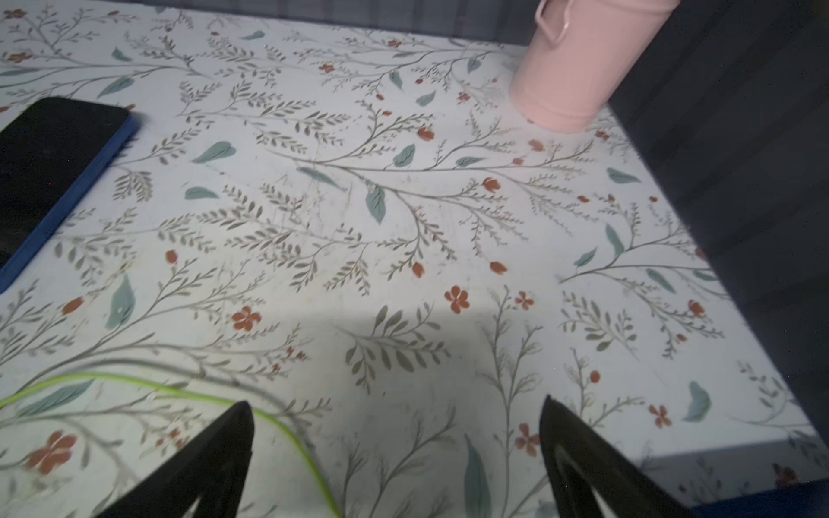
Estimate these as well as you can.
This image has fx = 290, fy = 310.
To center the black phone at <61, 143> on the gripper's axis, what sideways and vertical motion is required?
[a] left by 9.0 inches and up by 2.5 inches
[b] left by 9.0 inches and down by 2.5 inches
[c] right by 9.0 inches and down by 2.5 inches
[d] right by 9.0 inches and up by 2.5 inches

a

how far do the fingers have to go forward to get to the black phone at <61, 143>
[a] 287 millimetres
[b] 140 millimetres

b

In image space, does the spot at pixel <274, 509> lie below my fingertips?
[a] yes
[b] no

a

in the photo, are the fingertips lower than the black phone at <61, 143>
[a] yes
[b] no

a

